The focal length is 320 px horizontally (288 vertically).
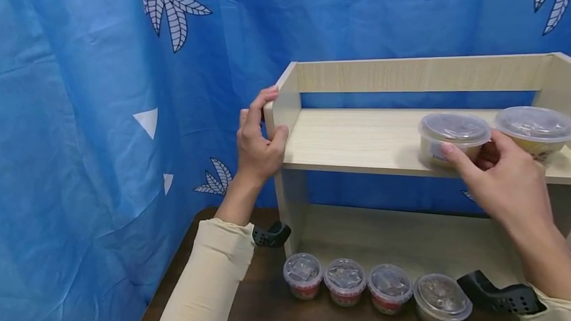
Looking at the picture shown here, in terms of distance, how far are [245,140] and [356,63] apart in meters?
0.26

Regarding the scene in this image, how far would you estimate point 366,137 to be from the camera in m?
0.51

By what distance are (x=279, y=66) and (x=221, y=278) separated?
403 millimetres

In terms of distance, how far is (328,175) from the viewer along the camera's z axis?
2.508 ft

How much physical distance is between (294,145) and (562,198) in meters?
0.39

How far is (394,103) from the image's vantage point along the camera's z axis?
0.60 metres

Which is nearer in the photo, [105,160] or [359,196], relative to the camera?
[105,160]

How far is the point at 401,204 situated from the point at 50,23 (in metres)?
0.71

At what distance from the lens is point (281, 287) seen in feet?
2.06

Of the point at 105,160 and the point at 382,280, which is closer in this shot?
the point at 105,160

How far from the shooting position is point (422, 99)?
0.59m

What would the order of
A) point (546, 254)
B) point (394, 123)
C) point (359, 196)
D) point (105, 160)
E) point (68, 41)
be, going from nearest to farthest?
point (546, 254)
point (68, 41)
point (105, 160)
point (394, 123)
point (359, 196)

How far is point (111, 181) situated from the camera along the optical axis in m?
0.44

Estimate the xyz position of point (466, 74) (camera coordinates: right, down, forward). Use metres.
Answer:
(0.290, -0.154, 0.517)

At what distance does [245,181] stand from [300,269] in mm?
254

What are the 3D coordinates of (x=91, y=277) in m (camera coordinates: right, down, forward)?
(-0.269, 0.179, 0.445)

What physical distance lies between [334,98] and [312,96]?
43mm

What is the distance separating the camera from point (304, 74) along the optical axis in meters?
0.57

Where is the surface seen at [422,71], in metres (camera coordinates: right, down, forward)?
(0.225, -0.163, 0.525)

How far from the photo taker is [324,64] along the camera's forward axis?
1.803ft

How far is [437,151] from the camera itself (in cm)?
40.4

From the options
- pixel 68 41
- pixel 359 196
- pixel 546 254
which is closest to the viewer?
pixel 546 254

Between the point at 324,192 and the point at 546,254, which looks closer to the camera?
the point at 546,254
